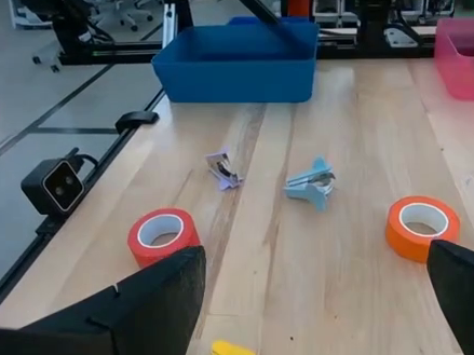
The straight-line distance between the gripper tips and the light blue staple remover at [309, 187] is 24.9 centimeters.
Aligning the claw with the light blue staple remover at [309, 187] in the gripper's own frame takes 1.5 centimeters right and 6.2 centimeters down.
